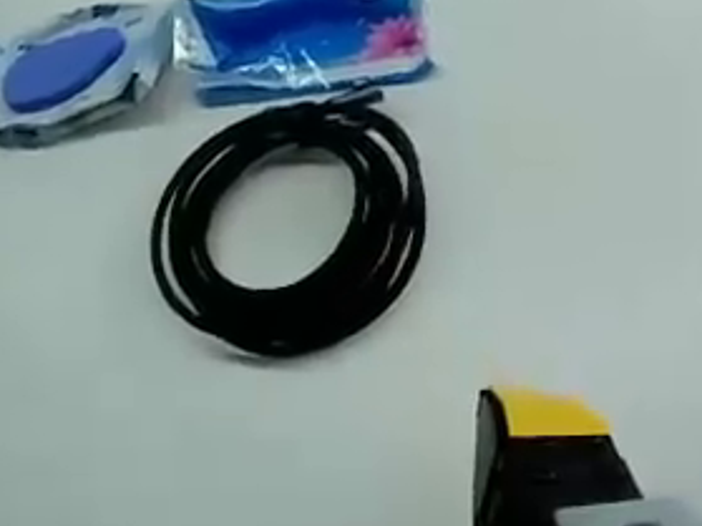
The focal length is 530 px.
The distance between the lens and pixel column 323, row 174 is 23.0 cm.
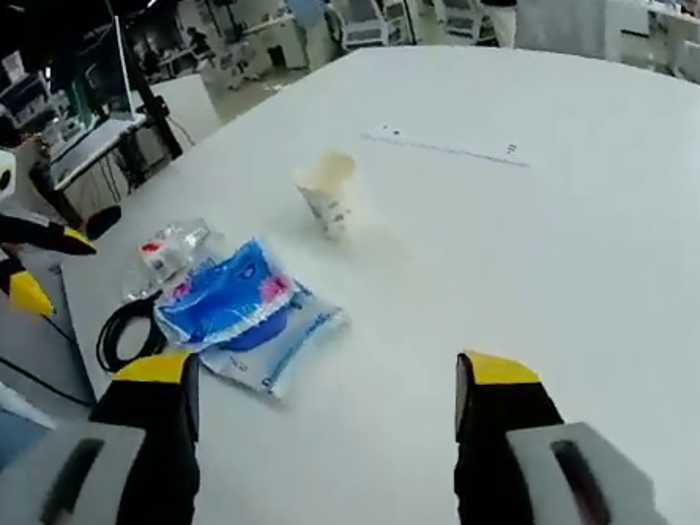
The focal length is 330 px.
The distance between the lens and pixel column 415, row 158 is 46.7 cm.
